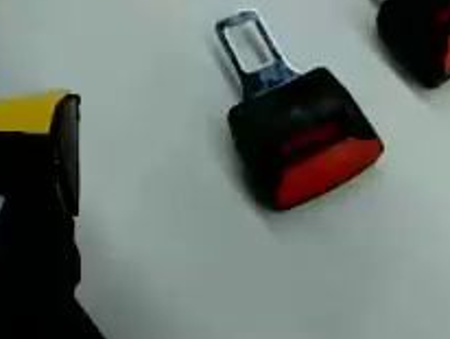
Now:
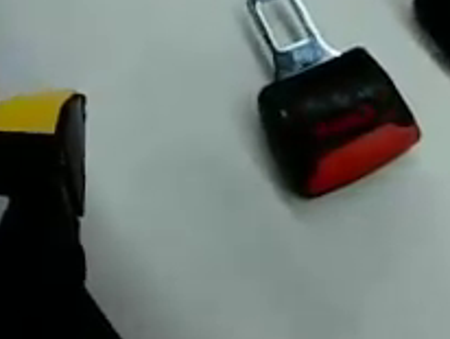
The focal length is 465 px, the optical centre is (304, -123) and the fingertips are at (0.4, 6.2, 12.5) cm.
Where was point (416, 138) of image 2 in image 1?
[379, 152]
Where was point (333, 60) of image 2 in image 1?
[297, 79]
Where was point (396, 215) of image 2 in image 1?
[366, 226]
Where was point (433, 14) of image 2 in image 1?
[395, 32]
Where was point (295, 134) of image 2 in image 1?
[264, 150]
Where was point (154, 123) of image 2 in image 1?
[134, 142]
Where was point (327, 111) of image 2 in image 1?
[292, 128]
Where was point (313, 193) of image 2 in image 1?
[283, 206]
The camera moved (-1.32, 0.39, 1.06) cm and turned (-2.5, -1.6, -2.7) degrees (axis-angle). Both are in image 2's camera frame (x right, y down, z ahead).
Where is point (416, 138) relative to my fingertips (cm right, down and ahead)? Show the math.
Same point in image 1: (379, 152)
Lens distortion: too large to triangulate
Estimated depth ≈ 15.4 cm
Right of the camera ≈ 4.3 cm
Down from the camera ≈ 10.0 cm
From the fingertips = (right, down, depth) − fingertips = (4.3, 10.0, 15.4) − (0.4, 6.2, 12.5) = (3.9, 3.8, 2.9) cm
Between the fingers? no
